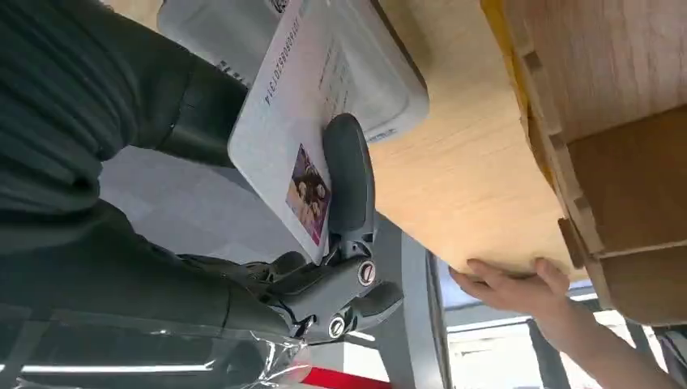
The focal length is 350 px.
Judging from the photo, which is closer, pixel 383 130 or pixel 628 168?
pixel 628 168

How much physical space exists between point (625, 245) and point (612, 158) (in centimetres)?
4.4

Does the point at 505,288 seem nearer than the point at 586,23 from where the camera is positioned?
No

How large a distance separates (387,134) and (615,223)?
123 millimetres

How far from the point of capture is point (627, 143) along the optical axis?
15.7 centimetres

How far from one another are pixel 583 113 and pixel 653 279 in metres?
0.078

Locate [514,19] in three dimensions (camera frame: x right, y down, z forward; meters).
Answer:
(0.047, -0.049, 0.095)

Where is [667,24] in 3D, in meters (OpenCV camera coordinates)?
(0.120, -0.064, 0.129)

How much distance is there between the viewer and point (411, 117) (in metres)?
0.207

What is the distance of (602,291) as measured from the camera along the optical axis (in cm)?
15.2

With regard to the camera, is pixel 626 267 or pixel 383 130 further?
pixel 383 130

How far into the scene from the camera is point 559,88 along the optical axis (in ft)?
0.495

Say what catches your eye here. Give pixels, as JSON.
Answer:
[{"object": "card", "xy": [288, 138]}]

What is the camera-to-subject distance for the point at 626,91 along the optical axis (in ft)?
0.489

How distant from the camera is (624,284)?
15.4cm

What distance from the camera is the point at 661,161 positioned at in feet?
0.478

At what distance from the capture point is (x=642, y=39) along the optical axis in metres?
0.134
